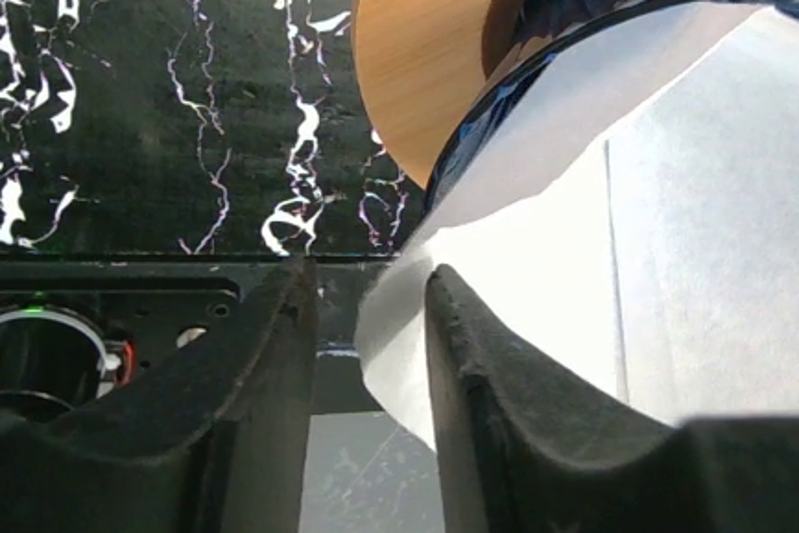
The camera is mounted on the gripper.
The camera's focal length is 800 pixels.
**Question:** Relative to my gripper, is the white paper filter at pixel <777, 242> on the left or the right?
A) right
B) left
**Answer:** A

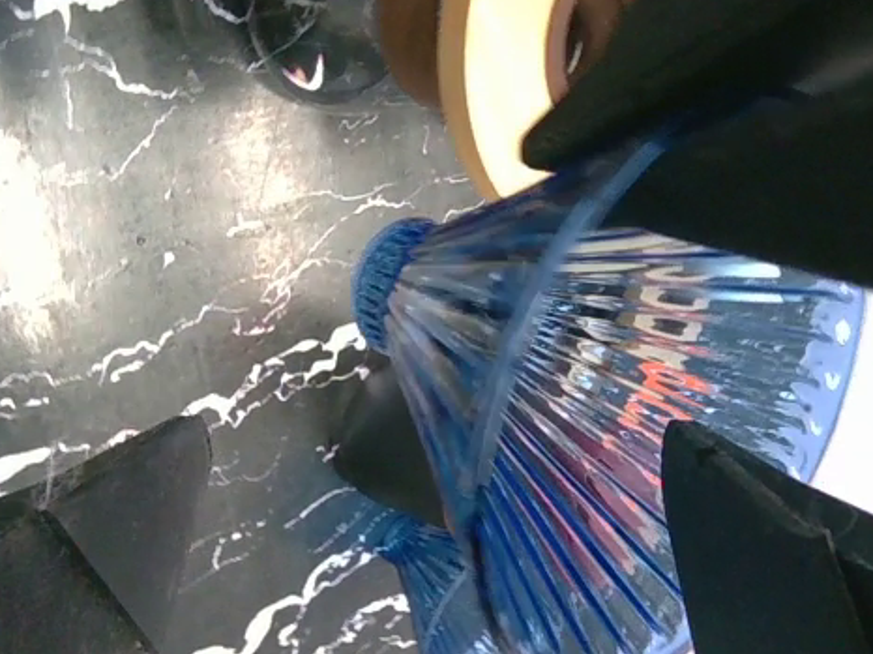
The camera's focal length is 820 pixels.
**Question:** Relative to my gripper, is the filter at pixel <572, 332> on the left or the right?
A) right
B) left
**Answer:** A

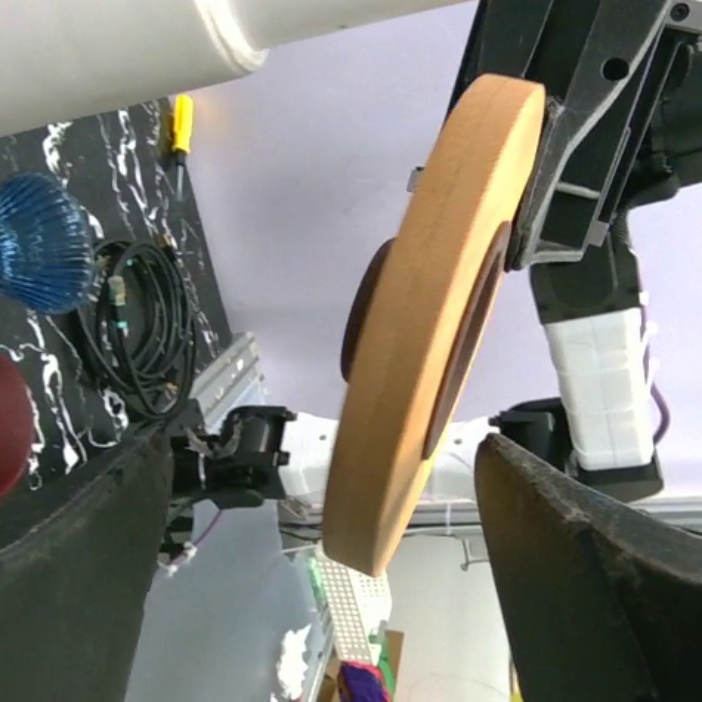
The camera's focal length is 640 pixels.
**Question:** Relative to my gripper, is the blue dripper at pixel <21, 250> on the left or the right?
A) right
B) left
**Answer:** B

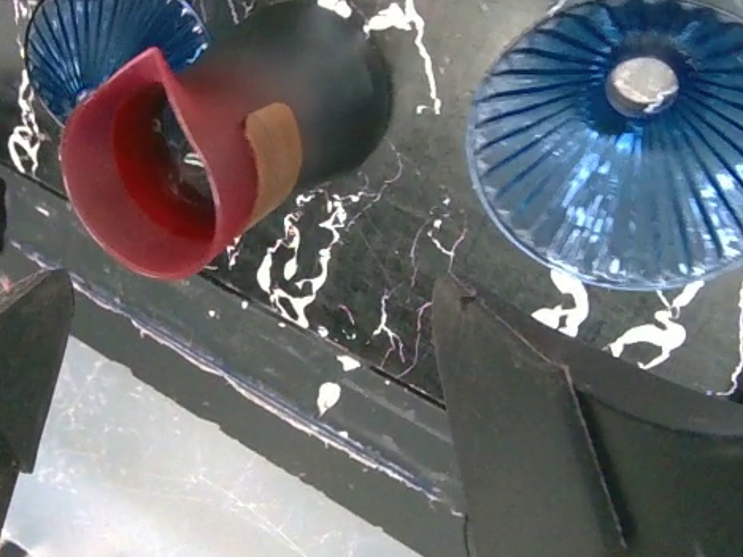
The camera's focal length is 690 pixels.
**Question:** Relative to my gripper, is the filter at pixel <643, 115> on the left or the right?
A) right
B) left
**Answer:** A

